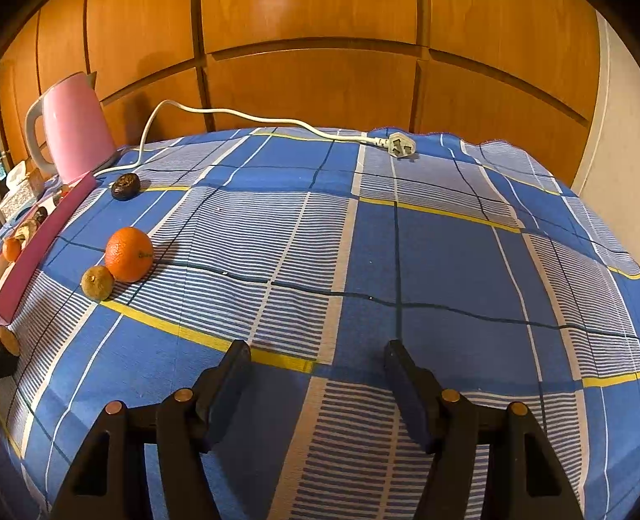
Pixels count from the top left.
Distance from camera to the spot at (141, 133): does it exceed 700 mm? No.
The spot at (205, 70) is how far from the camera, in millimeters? Around 349 mm.
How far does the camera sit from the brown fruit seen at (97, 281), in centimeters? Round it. Around 13 cm.
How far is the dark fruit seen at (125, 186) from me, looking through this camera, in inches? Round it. Around 9 in.
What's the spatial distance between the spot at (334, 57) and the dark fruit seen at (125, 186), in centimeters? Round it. Around 36 cm.
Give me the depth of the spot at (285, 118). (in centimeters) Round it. Around 40 cm.
